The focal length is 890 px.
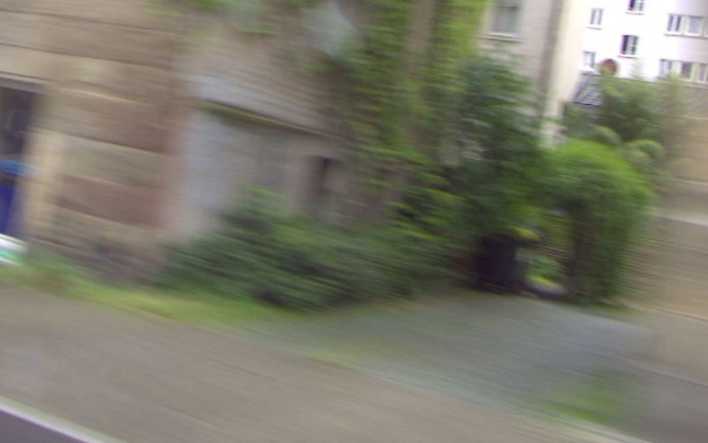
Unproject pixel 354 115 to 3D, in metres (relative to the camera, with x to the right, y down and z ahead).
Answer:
(-0.01, -1.37, 12.06)

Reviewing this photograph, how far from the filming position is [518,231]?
1897 cm

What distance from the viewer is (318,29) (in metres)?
10.3

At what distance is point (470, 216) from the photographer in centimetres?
1733

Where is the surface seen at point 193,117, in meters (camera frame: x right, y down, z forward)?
(-1.44, -0.88, 7.90)

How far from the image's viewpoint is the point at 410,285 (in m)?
13.5

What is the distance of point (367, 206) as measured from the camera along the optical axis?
513 inches

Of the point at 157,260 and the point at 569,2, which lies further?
the point at 569,2

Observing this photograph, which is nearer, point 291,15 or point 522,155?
point 291,15

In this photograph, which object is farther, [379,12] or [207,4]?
[379,12]

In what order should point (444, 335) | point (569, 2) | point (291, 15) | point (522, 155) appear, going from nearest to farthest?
point (291, 15)
point (444, 335)
point (522, 155)
point (569, 2)

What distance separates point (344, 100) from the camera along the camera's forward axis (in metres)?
11.5

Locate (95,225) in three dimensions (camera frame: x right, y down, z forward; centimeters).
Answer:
(-220, 5, 743)

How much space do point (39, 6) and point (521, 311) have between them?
11336 mm

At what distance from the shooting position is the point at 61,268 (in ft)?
24.2

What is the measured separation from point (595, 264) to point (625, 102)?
13.0 m

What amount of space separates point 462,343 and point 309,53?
3.46 meters

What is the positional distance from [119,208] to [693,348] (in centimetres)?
422

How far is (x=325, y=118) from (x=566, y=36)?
67.8 feet

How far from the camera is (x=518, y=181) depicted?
18.5 m

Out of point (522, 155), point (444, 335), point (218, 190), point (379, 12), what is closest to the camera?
point (218, 190)

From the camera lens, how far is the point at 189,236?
8.25 m

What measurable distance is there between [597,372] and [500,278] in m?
8.56
